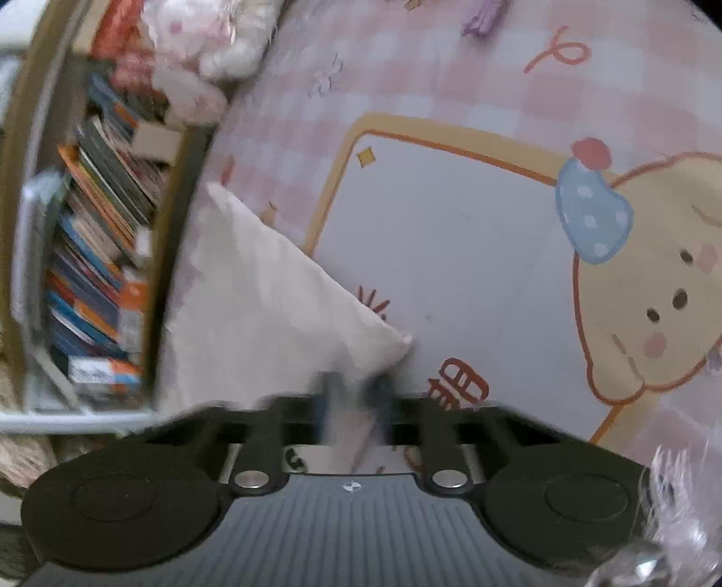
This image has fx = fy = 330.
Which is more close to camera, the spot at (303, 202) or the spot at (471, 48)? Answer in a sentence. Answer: Of the spot at (471, 48) and the spot at (303, 202), the one nearer the lens is the spot at (471, 48).
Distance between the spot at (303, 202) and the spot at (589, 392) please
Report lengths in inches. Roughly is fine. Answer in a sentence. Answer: The spot at (589, 392) lies at a distance from the spot at (303, 202) of about 8 inches.
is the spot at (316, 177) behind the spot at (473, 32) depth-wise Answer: Yep
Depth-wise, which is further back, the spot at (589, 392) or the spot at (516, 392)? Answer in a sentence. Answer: From the camera's viewpoint, the farther of the spot at (589, 392) and the spot at (516, 392) is the spot at (516, 392).
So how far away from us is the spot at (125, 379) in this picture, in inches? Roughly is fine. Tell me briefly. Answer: The depth of the spot at (125, 379) is 22 inches.
